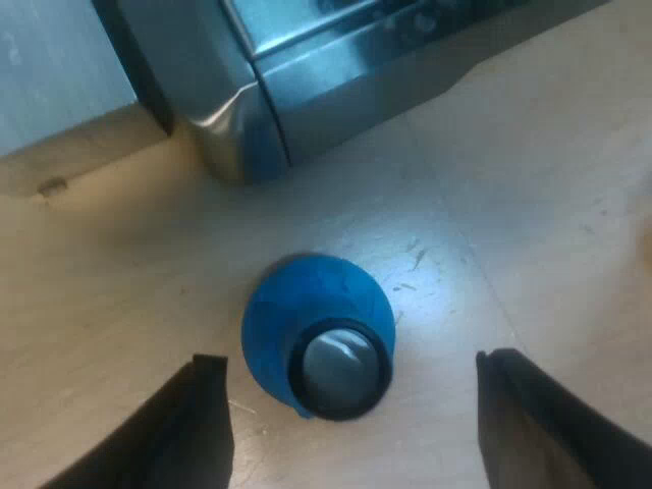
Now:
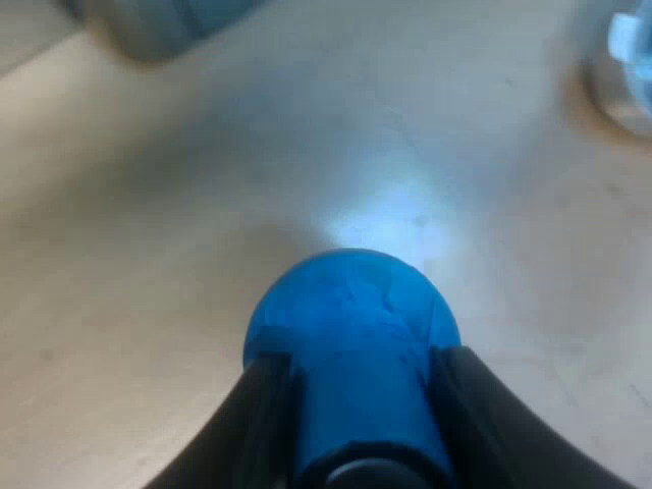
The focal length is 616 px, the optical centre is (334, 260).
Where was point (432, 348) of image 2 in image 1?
on the gripper
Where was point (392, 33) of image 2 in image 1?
[475, 166]
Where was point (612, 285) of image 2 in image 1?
out of view
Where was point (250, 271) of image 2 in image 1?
hidden
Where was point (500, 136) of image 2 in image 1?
[572, 279]
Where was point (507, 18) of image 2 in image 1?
[591, 164]
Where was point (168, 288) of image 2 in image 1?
hidden
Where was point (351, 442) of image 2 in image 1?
moved
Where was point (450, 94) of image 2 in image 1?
[526, 232]
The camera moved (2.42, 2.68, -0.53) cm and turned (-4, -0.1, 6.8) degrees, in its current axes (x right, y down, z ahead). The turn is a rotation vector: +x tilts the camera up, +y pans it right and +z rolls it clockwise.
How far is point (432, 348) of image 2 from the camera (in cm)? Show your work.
In image 1: it moves with the camera, so can't triangulate
Depth ≈ 12.0 cm
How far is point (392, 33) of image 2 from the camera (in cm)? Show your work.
In image 1: (475, 166)
Lens distortion: small
Corrected for the turn = (475, 166) rotated by (4, 0.1, -6.8) degrees = (463, 105)
Disparity in y = 105 - 33 = 72 px
Pixels from centre = 105 - 260 = -155 px
Depth = (focal length · move down - pixels from centre · move ahead) / disparity = (616 · 2.68 - (-155) · (-0.53)) / 72 = (1650.88 - 82.15) / 72 = 1568.73 / 72 = 21.8 cm
